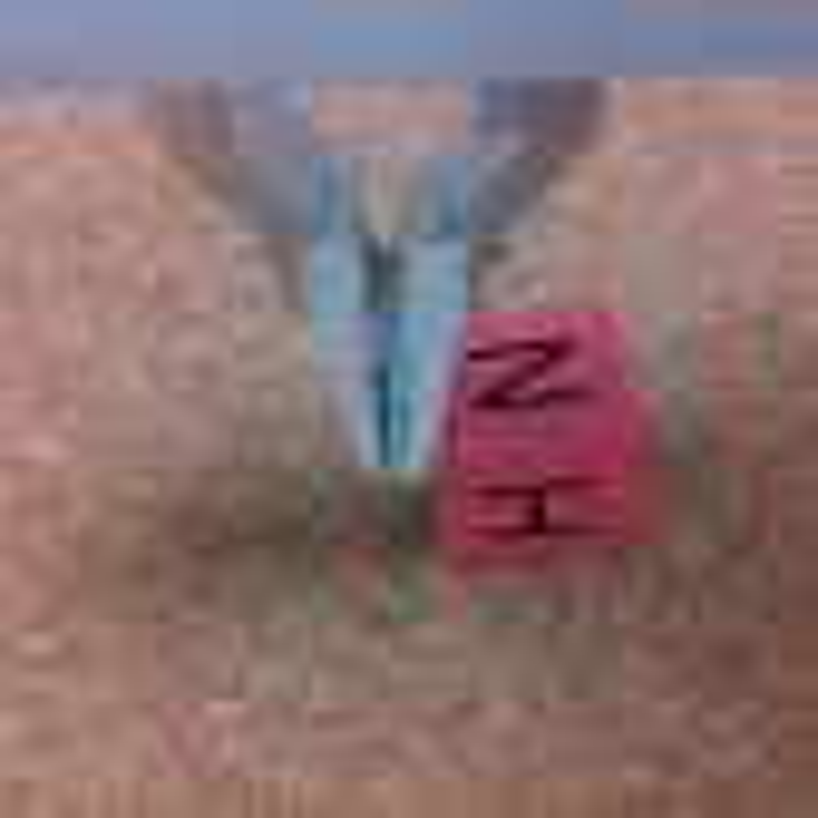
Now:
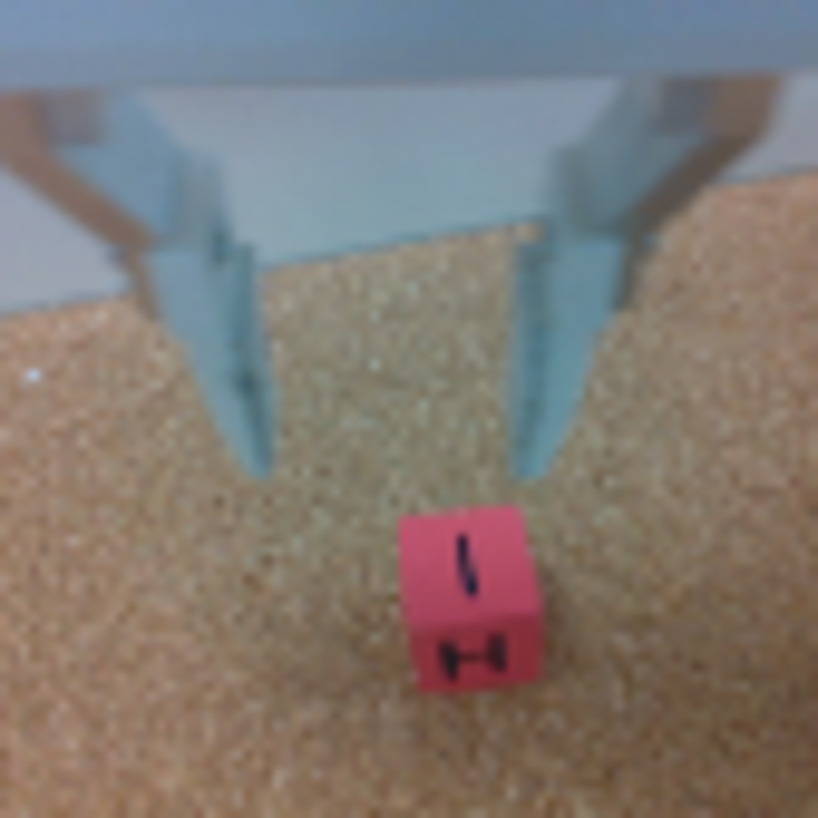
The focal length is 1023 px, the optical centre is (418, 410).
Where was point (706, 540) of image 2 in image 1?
out of view
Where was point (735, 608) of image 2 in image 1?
out of view
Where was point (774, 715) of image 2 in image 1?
out of view
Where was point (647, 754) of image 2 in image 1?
out of view
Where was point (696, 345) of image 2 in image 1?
out of view
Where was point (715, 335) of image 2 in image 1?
out of view
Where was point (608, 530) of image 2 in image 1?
out of view
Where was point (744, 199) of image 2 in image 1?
out of view
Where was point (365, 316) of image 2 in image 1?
out of view
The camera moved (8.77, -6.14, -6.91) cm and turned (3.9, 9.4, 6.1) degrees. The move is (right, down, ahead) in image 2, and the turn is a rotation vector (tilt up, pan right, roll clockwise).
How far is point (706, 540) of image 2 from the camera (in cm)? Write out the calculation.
Same point in image 1: out of view, so can't triangulate
Estimated depth ≈ 31.0 cm
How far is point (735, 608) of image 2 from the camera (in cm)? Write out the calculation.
Same point in image 1: out of view, so can't triangulate
Estimated depth ≈ 29.5 cm
